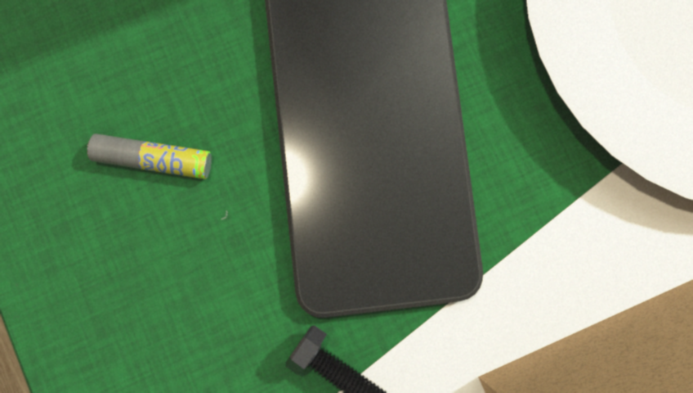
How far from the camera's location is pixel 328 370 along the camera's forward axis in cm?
21.9

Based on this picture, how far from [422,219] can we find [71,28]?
15.7cm

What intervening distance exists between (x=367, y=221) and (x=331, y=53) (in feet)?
0.214

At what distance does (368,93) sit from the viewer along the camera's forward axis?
0.232 metres

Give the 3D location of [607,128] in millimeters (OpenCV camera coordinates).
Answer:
(95, -25, 224)

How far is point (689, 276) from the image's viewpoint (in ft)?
0.771

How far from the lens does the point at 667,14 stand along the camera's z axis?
0.793 ft

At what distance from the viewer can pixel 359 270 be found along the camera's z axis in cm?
22.6

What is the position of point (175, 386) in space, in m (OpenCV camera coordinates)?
(-0.064, 0.070, 0.229)

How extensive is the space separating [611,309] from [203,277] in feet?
0.510

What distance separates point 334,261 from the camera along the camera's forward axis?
0.226 metres

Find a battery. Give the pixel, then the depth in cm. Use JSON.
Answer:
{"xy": [149, 155], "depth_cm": 22.7}

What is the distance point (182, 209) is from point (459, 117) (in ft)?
0.365

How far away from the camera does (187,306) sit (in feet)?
0.761

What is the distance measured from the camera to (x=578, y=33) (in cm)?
23.2
